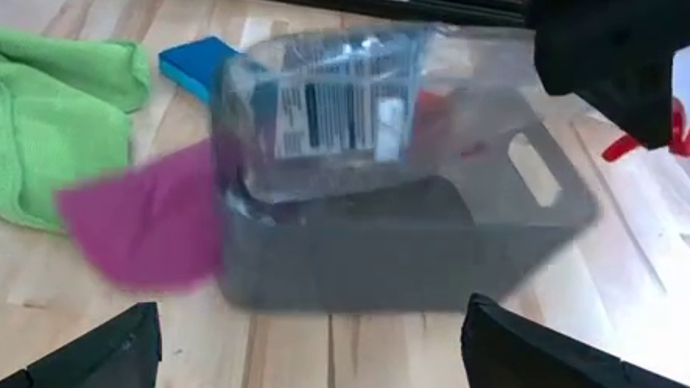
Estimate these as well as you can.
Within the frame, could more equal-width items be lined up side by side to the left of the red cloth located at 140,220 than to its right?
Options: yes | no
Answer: no
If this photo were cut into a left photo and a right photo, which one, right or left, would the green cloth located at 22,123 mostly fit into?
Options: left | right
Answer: left
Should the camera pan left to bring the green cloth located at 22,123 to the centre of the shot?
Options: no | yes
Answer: yes
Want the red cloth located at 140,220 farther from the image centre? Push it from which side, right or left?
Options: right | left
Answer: right
